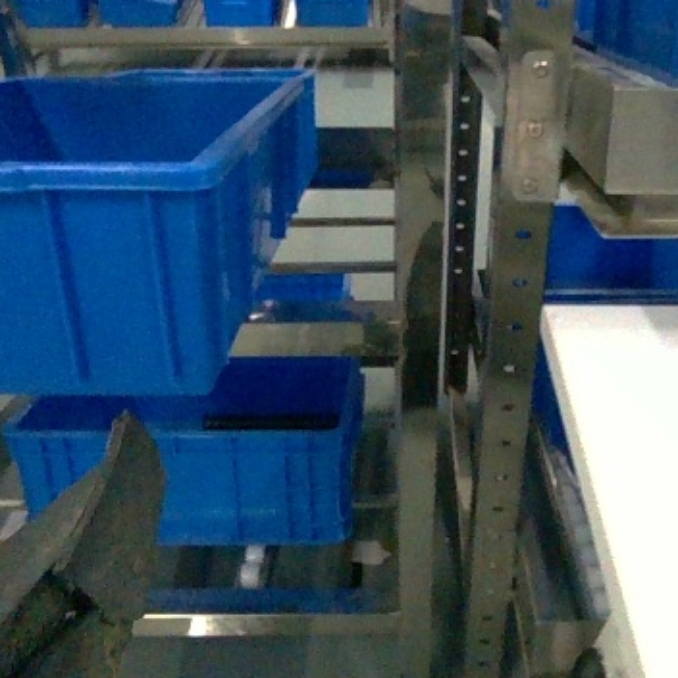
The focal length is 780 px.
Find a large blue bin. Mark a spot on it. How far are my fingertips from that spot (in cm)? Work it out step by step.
Where the fingertips would meet: pixel (493, 460), depth ~ 10.0 cm
Large blue bin: pixel (259, 451), depth ~ 94.6 cm
Forward = object depth - fingertip depth = 94.6 - 10.0 = 84.6 cm
Right of the fingertips ~ -21.2 cm
Down from the fingertips ~ 18.1 cm
Distance = sqrt(forward**2 + right**2 + down**2) = sqrt(84.6**2 + (-21.2)**2 + 18.1**2) = 89.1 cm
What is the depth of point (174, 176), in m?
0.482
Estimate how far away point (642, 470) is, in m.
0.464
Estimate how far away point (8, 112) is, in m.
0.889
